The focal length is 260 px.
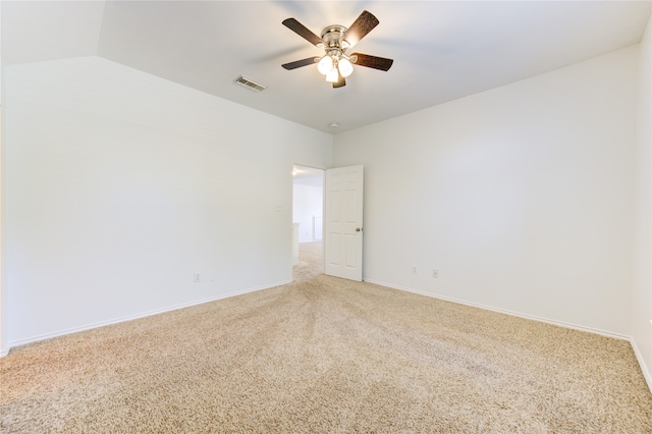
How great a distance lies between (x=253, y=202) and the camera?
12.8 ft

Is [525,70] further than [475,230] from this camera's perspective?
No

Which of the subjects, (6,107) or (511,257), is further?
(511,257)

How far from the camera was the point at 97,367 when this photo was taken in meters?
1.95

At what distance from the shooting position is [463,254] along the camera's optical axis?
11.3ft

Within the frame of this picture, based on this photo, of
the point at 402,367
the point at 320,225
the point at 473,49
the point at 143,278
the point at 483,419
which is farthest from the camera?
the point at 320,225

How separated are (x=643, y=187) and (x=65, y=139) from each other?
5.15 metres

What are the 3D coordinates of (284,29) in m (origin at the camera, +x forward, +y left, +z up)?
(2.18, 0.35, 1.60)

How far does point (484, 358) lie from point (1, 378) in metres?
3.60

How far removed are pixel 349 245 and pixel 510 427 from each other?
3.32 meters

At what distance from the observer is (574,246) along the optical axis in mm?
2674

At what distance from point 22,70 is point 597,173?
546 centimetres

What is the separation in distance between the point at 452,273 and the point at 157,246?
3.78m

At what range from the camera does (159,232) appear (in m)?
3.02

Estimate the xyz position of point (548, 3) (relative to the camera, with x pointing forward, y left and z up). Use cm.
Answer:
(188, -163, 157)

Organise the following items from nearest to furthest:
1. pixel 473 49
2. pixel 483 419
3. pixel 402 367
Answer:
pixel 483 419 → pixel 402 367 → pixel 473 49

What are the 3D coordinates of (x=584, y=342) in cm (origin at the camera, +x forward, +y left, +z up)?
(237, -239, -116)

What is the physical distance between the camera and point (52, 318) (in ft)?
7.88

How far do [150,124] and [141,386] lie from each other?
8.65ft

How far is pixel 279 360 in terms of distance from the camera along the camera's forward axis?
2.07 meters

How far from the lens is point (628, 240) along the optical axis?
2.42 metres

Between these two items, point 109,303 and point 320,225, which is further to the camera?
point 320,225

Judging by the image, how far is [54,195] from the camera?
2.41 metres
